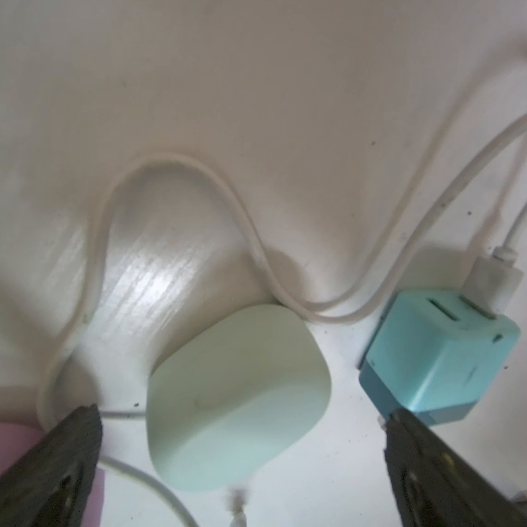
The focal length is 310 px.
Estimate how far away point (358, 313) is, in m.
0.116
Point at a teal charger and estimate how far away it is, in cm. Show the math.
Location: (439, 348)
Opposite edges: (378, 328), (485, 390)
Apparent size = √((485 - 378)² + (390 - 328)²) = 124 px
Real size ≈ 4.4 cm
Distance = focal length · real size / apparent size = 310 · 4.4 / 124 = 11.0 cm
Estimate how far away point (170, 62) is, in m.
0.062
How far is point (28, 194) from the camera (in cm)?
6.6
